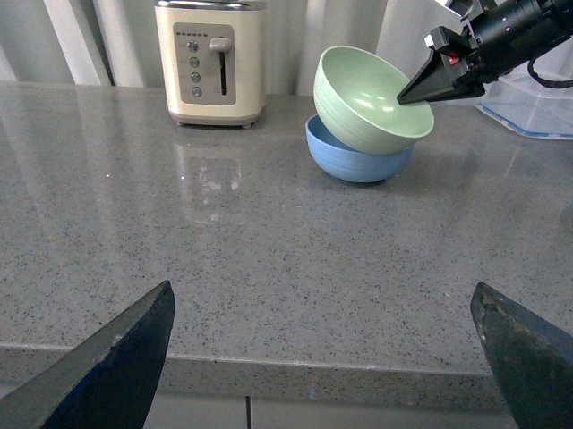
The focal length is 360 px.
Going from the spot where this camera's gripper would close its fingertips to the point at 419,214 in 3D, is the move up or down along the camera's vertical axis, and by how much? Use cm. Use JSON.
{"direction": "up", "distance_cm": 2.8}

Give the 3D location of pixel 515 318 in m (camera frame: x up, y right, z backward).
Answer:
(-0.023, 0.054, -0.083)

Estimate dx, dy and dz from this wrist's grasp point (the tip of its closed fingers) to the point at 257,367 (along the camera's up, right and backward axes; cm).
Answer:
(-7.3, -2.7, -12.4)

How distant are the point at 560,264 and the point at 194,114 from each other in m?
0.496

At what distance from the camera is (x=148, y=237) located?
33.1cm

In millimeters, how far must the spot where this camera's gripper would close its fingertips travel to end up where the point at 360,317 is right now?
168

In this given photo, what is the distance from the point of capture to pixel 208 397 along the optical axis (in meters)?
0.242

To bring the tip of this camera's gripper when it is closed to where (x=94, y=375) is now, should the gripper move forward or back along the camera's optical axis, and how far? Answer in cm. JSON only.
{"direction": "back", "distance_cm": 3.6}

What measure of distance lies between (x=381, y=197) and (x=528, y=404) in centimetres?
34.5

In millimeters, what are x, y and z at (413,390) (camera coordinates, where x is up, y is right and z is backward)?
(-110, 82, -229)

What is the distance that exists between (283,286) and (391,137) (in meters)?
0.187

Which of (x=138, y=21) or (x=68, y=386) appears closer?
(x=68, y=386)

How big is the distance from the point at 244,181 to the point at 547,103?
1.759ft

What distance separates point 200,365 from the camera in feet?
0.746

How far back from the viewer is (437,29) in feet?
1.150

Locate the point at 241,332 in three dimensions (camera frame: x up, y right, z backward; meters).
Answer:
(-0.076, -0.031, -0.242)

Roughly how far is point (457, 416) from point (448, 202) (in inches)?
9.50

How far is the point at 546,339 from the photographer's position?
0.248 feet

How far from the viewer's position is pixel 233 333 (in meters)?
0.241

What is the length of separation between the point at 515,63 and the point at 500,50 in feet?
0.075

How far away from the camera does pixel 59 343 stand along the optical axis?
0.747ft

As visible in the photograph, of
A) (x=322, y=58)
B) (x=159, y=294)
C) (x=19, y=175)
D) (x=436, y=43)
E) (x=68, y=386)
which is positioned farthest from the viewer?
(x=19, y=175)

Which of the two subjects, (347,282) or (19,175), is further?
(19,175)

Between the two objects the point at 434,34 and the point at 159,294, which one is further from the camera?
the point at 434,34

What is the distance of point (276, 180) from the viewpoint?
438mm

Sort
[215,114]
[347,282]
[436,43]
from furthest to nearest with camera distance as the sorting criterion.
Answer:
[215,114] > [436,43] > [347,282]

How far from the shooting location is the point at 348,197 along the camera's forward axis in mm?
408
